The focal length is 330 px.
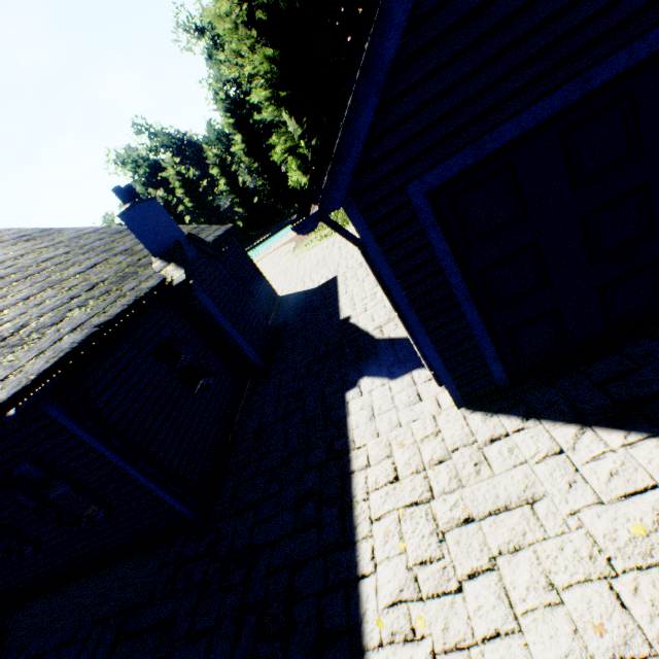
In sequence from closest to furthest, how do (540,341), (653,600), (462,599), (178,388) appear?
(653,600), (462,599), (540,341), (178,388)

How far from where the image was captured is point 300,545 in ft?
14.2

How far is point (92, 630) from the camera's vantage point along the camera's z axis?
518 centimetres

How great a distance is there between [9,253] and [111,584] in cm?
766

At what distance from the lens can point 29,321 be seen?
5.49 meters

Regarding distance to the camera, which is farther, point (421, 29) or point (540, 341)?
point (540, 341)

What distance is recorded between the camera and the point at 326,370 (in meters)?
7.45

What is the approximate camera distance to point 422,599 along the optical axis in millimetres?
3143

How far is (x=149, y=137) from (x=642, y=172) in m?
67.6

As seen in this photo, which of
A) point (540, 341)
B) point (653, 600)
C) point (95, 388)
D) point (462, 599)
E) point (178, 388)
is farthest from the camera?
point (178, 388)

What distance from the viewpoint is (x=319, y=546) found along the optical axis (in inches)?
164

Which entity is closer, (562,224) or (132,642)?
(562,224)

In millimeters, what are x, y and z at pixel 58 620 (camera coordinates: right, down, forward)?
(-4783, 5128, 5809)

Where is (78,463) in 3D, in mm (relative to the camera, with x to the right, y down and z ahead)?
(-3912, 2096, 5141)

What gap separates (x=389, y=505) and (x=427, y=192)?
3.64 meters

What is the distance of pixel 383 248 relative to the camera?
3.57 m

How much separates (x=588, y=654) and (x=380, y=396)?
3.70m

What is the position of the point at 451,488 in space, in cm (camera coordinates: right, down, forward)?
(141, 184, 382)

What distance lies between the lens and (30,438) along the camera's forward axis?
16.0 feet

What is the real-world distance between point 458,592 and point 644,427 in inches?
94.8

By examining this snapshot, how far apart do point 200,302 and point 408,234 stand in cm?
632

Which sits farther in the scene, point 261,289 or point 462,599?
point 261,289

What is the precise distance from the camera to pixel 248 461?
6371mm
